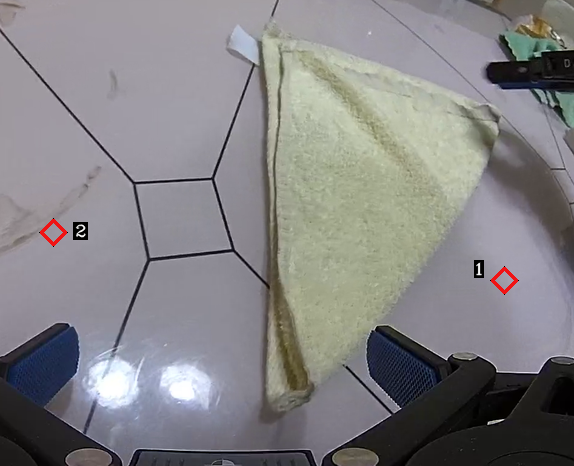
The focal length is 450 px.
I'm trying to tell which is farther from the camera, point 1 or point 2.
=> Point 1
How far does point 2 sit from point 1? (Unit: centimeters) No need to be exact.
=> About 29 centimetres
